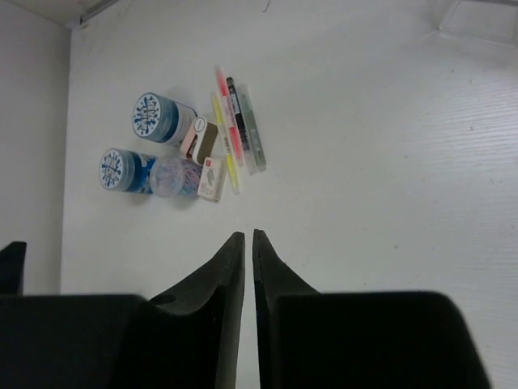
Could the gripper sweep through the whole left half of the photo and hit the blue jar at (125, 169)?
yes
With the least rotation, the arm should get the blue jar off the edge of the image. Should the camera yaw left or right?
right
